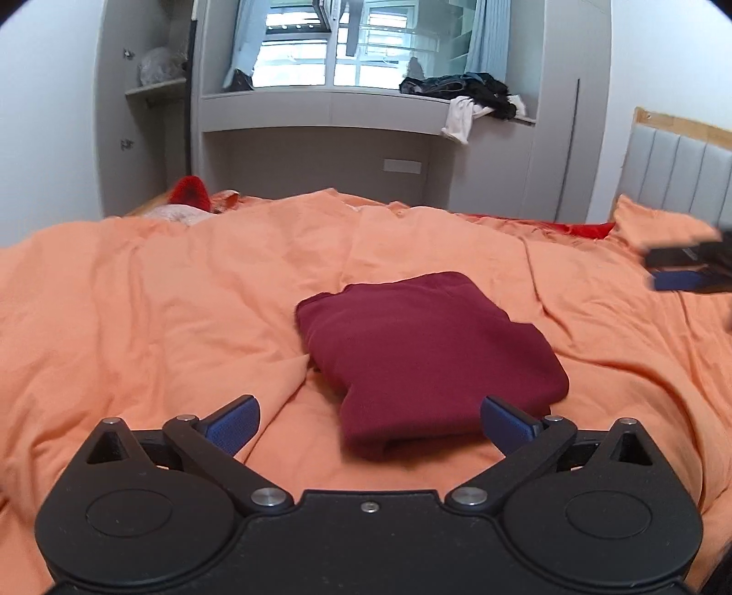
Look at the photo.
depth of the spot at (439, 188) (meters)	1.99
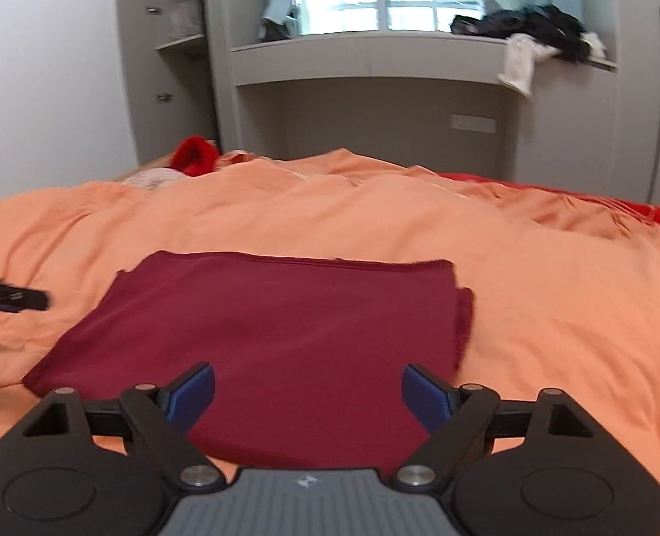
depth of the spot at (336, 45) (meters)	1.45
